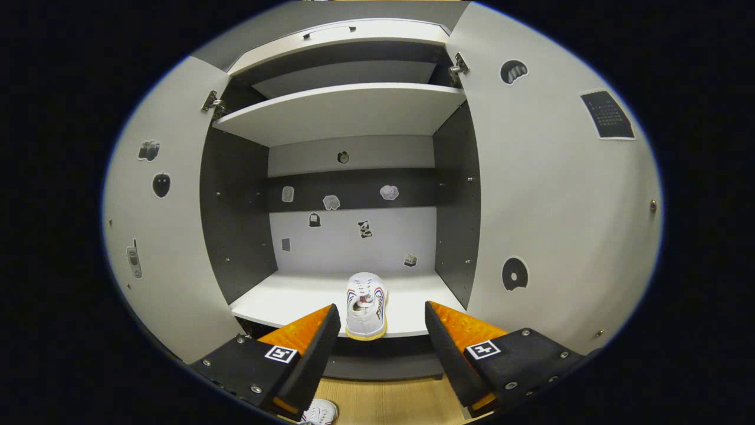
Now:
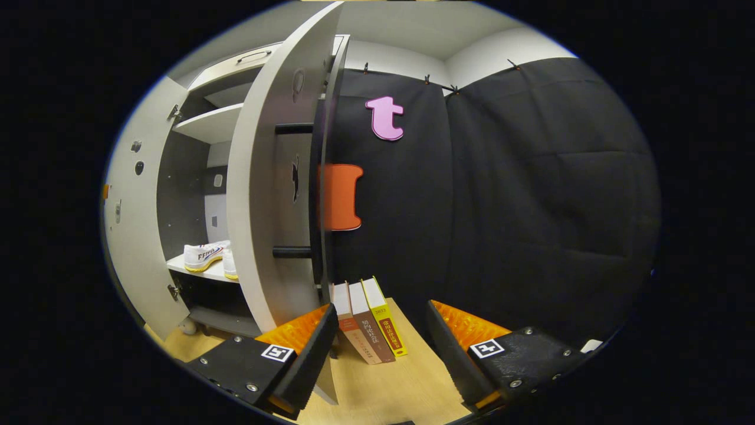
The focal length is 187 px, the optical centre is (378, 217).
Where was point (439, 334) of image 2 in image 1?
on the gripper
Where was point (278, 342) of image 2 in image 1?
on the gripper
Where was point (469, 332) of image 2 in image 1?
on the gripper
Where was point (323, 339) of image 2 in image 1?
on the gripper
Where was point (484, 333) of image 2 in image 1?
on the gripper
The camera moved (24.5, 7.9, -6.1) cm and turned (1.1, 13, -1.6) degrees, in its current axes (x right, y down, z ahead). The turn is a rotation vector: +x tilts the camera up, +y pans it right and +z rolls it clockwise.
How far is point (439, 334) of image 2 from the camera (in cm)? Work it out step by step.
Match in image 1: it moves with the camera, so can't triangulate
Depth by eye ≈ 10.3 cm
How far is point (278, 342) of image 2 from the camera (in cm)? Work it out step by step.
Match in image 1: it moves with the camera, so can't triangulate
Depth by eye ≈ 7.6 cm
